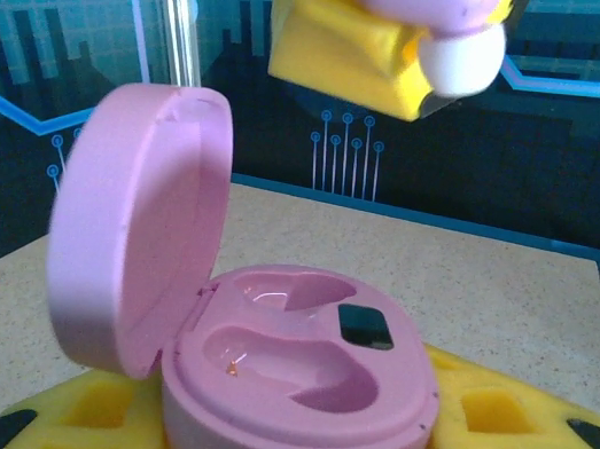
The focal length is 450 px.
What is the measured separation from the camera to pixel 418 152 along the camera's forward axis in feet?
2.236

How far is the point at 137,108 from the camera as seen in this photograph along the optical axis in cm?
6.2

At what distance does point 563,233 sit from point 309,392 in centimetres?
67.9

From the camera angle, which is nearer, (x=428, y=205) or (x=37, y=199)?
(x=37, y=199)

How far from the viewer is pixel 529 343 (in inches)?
17.87

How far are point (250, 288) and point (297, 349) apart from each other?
24 mm

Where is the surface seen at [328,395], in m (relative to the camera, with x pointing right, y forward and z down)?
(0.004, 0.069, 0.026)

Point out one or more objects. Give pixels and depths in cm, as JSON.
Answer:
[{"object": "pink charging case", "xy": [304, 378], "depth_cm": 7.0}]

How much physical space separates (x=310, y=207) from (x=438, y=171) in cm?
20.5

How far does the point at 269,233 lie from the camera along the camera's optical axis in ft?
2.110

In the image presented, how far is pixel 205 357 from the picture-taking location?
66mm

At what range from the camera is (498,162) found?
63.4 cm

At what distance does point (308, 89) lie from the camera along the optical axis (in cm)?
71.5

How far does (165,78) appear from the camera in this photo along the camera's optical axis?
776 mm

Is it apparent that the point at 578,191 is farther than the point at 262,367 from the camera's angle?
Yes

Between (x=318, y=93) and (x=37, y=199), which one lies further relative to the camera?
(x=318, y=93)

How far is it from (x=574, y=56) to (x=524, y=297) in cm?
30.2

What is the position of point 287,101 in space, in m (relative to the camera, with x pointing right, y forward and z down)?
(-0.021, 0.741, -0.207)
